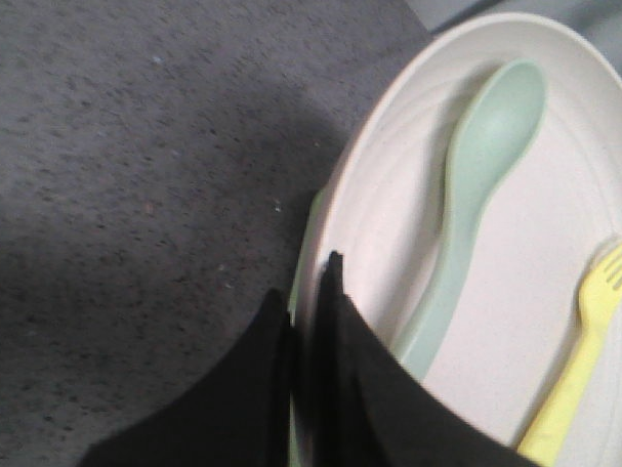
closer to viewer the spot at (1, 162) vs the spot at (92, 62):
The spot at (1, 162).
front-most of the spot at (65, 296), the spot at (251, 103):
The spot at (65, 296).
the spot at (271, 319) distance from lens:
10 cm.
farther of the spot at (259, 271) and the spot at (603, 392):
The spot at (259, 271).
